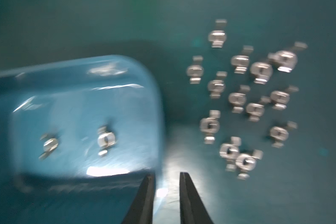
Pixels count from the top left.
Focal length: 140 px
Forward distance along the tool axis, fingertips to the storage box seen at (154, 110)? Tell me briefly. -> Looks like 11.8 cm.
